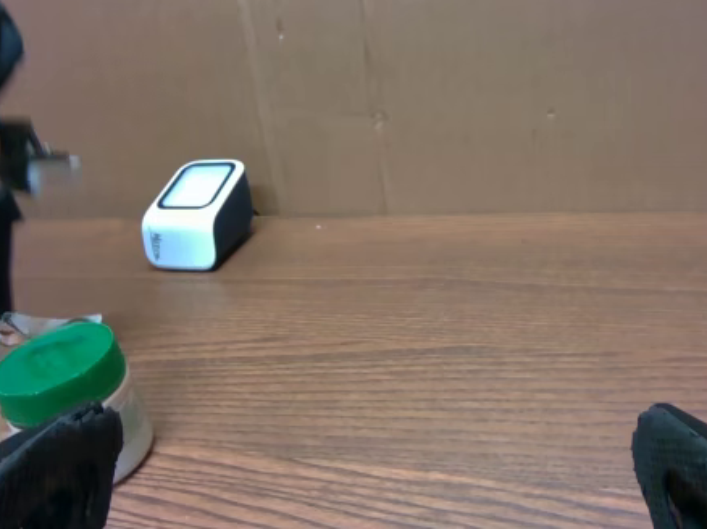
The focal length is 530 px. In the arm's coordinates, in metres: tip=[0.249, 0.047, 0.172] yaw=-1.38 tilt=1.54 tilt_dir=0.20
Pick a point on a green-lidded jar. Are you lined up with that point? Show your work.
Green-lidded jar: pixel (63, 373)
Going straight down, the gripper lands: below the image
Offset right in the image ≈ -0.194 m
Offset up in the image ≈ 0.155 m
Image right, in the arm's axes = (cos(yaw), sin(yaw)) = (cos(-1.38), sin(-1.38)) = (0.190, -0.982)
Image up, in the arm's axes = (-sin(yaw), cos(yaw)) = (0.982, 0.190)
Move = offset right × image right + offset up × image up = -0.194 × (0.190, -0.982) + 0.155 × (0.982, 0.190) = (0.115, 0.220) m
New position = tip + move = (0.249, 0.047) + (0.115, 0.220) = (0.364, 0.267) m
Length of the move = √(0.115² + 0.220²) = 0.248 m
Lined up (within 0.02 m)? 0.248 ≥ 0.02, so no
